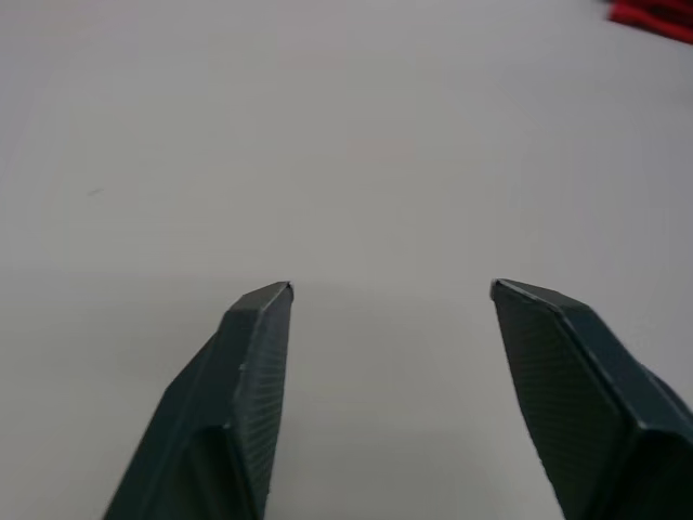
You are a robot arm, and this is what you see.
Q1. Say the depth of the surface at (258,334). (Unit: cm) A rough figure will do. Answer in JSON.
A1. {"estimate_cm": 7}

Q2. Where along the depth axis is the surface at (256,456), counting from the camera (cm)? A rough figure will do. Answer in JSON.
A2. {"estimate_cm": 6}

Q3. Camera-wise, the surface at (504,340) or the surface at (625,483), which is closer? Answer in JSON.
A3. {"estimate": "surface at (625,483)"}

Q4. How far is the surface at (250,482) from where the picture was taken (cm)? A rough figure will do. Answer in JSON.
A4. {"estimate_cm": 6}

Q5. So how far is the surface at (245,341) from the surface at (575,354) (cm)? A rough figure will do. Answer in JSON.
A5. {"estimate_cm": 5}

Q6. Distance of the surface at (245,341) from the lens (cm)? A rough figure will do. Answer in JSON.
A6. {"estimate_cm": 7}

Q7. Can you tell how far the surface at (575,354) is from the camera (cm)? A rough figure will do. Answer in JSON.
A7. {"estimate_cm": 6}

